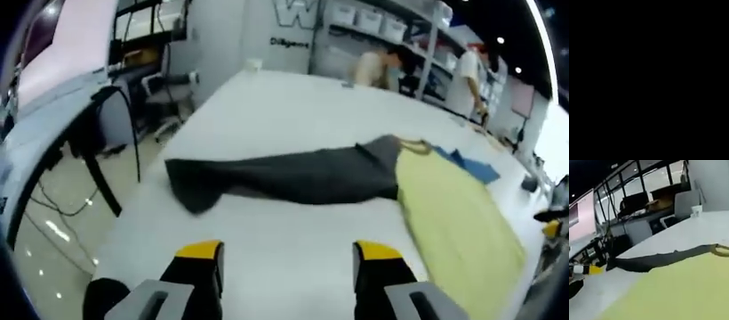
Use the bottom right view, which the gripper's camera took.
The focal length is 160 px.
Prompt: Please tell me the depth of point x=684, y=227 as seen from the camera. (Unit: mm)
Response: 903 mm

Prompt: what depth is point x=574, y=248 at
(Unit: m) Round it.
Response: 0.75 m

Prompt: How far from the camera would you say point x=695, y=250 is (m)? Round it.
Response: 0.50 m

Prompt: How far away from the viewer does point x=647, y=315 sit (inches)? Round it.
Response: 11 in

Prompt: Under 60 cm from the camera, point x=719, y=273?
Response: Yes

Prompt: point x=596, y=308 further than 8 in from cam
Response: Yes

